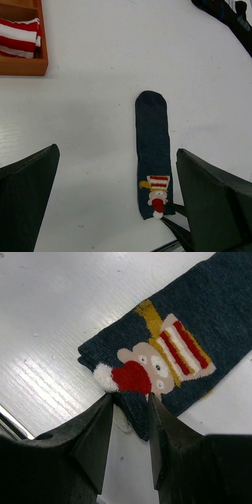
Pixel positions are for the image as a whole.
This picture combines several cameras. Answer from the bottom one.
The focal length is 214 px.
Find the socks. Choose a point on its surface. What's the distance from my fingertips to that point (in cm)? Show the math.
Where the fingertips would meet: pixel (129, 399), depth ≈ 14.9 cm
Socks: pixel (231, 308), depth ≈ 16.4 cm
Forward = object depth - fingertip depth = 16.4 - 14.9 = 1.5 cm
Right of the fingertips ≈ 7.8 cm
Down from the fingertips ≈ -6.8 cm
Straight-line distance = √(forward² + right² + down²) = √(1.5² + 7.8² + (-6.8)²) = 10.5 cm
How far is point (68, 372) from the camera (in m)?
0.160
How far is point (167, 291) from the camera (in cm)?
16.2
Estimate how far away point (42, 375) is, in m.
0.159
